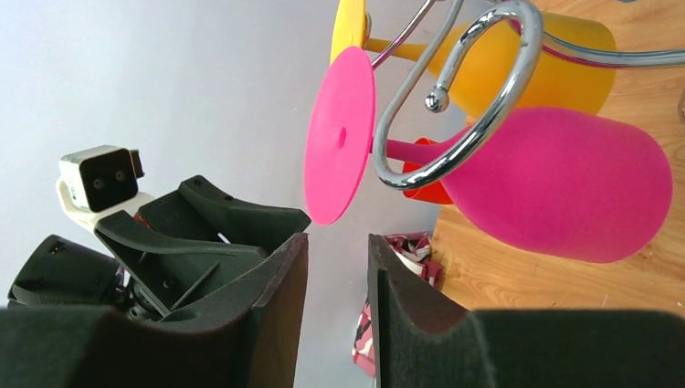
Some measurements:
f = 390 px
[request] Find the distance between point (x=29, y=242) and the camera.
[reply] 65.7 centimetres
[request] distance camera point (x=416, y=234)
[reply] 81.5 centimetres
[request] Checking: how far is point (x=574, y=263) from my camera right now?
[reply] 43.7 centimetres
